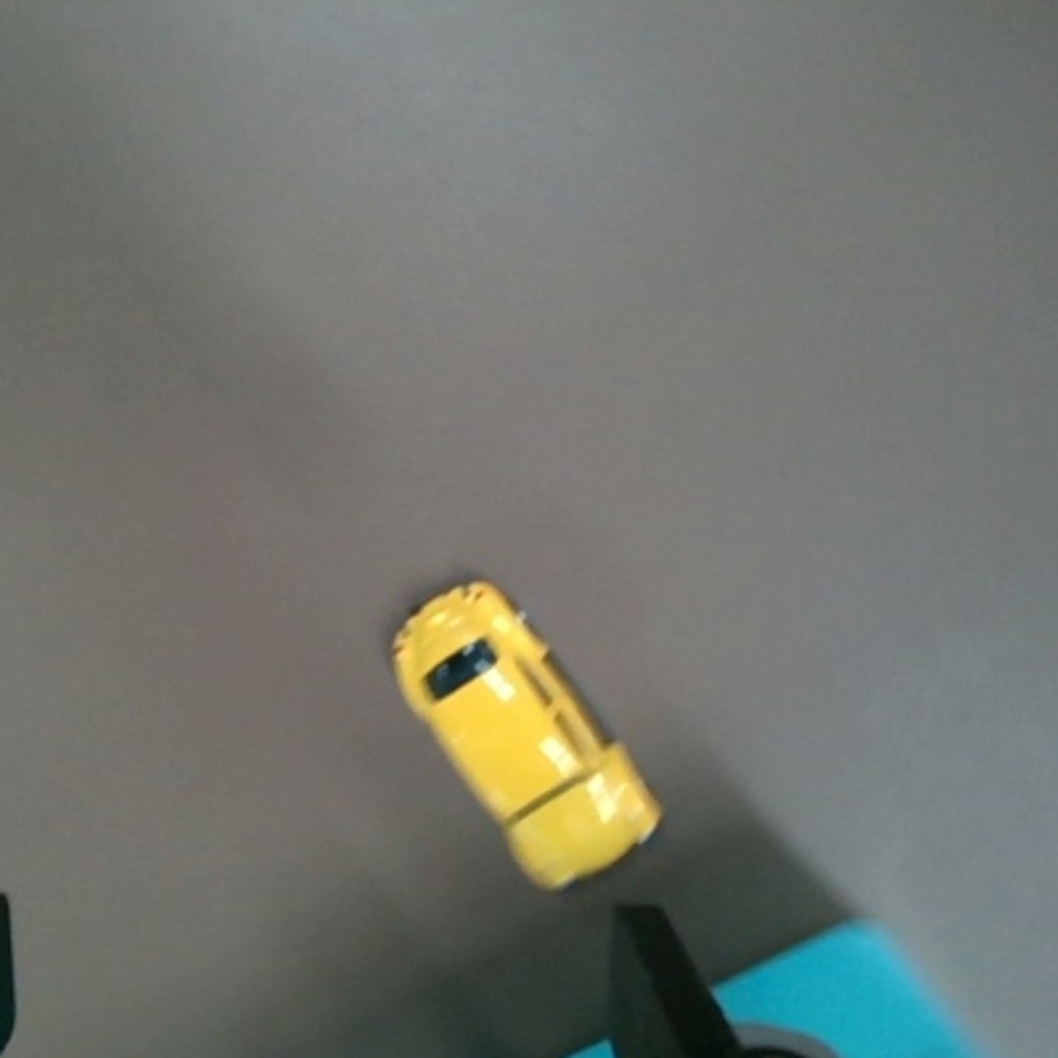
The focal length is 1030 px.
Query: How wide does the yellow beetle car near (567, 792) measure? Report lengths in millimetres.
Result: 46 mm
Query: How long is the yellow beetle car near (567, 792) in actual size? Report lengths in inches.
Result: 4.1 in
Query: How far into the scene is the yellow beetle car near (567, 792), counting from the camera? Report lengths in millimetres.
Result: 324 mm
